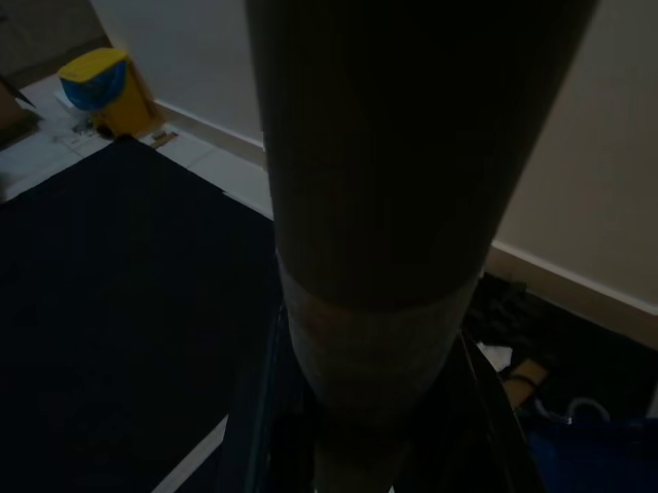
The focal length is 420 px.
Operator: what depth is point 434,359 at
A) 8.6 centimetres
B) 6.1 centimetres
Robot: B)
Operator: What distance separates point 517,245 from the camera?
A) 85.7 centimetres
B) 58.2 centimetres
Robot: A)
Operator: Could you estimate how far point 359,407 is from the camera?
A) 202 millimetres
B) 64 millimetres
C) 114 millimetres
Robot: B)
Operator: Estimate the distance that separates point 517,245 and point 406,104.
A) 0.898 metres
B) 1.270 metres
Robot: A)
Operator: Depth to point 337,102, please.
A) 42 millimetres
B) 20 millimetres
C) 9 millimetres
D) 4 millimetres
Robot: A)
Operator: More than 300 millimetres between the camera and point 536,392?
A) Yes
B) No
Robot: A)
